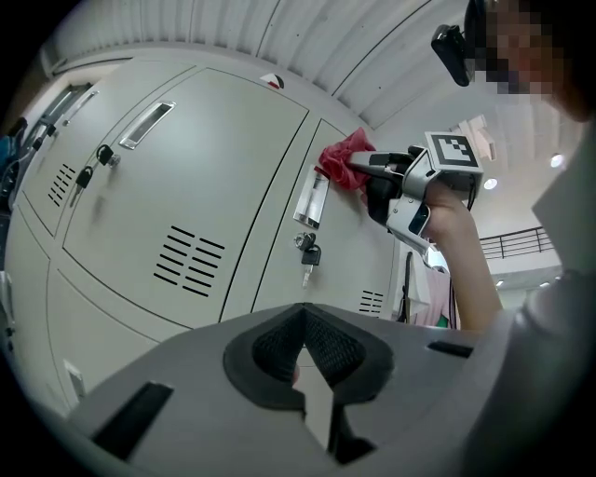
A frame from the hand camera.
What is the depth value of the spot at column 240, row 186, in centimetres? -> 16.6 centimetres
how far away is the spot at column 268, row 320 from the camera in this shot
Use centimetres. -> 8.2 centimetres
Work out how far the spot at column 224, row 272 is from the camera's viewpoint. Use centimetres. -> 14.4 centimetres
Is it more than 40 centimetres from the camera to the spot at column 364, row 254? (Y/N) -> N
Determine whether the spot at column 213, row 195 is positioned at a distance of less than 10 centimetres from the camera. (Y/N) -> N
